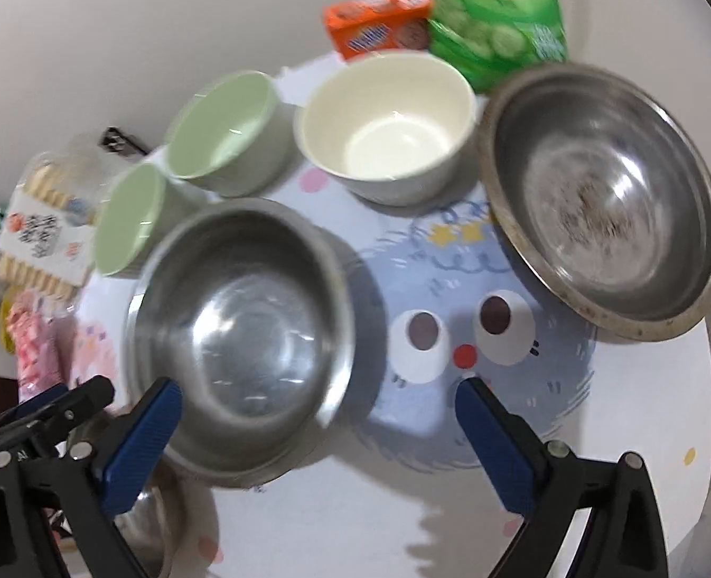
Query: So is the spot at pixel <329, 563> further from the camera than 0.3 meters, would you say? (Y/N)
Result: N
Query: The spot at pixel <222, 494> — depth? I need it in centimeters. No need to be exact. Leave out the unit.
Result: 20
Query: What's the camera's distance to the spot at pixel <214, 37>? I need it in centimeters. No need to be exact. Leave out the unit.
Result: 62
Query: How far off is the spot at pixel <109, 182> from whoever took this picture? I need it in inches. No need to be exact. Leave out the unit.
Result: 10
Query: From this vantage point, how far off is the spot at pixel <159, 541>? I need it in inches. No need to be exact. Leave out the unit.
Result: 7
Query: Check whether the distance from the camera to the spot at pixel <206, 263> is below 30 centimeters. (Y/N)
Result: Y
